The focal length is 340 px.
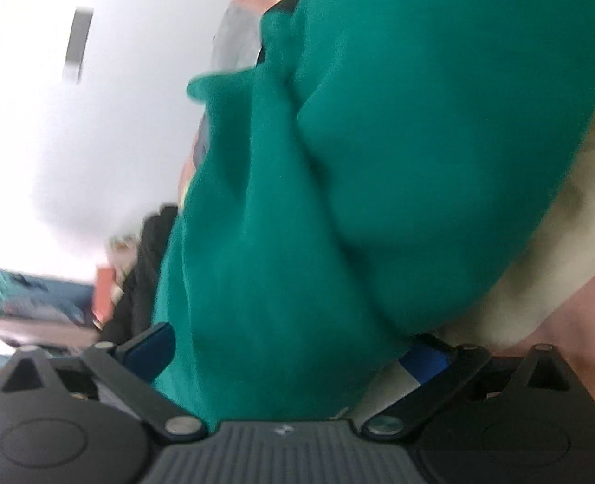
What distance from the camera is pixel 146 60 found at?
1282 millimetres

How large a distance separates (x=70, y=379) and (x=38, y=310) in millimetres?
1830

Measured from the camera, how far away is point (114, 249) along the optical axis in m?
1.835

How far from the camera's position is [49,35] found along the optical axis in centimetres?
101.7

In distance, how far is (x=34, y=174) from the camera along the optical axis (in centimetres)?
141.8

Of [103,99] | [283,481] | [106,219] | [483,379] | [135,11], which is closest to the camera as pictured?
[283,481]

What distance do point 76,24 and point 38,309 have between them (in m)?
1.394

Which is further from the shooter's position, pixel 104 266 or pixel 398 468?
pixel 104 266

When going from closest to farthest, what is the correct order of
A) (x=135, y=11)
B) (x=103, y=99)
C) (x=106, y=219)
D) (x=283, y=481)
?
(x=283, y=481) → (x=135, y=11) → (x=103, y=99) → (x=106, y=219)

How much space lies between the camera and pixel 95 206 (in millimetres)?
1680

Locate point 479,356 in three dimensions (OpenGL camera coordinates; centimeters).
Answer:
(4.8, -3.0, -7.8)

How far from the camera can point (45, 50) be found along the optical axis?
1.055 m

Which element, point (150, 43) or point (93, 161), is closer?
point (150, 43)

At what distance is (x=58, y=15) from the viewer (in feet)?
3.199

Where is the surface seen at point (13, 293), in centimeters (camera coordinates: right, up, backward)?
(-153.1, -28.2, -136.6)

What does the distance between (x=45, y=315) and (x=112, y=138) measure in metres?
0.963

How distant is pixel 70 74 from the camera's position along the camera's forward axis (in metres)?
1.184

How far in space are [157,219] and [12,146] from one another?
1386 millimetres

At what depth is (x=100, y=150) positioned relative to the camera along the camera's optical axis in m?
1.488

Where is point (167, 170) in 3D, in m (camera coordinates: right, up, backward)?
(-0.679, 0.378, -1.685)

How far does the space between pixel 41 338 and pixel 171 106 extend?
4.311 ft

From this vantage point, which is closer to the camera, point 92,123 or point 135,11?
point 135,11
